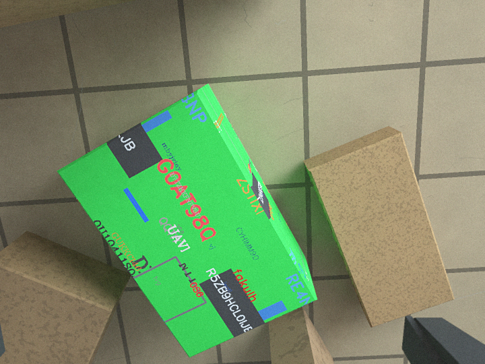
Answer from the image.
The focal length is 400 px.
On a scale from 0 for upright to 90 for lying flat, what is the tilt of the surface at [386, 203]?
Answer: 90°
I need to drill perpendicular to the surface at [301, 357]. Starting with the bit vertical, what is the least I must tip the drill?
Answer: 90°
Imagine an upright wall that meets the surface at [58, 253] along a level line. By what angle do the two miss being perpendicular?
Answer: 90°
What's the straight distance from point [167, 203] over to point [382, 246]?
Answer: 3.6 inches
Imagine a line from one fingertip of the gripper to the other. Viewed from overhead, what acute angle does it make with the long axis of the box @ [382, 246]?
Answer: 67°
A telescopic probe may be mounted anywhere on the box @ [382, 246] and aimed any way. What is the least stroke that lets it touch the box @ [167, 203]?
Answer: 0.6 inches
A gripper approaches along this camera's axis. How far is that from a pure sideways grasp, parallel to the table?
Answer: 73°
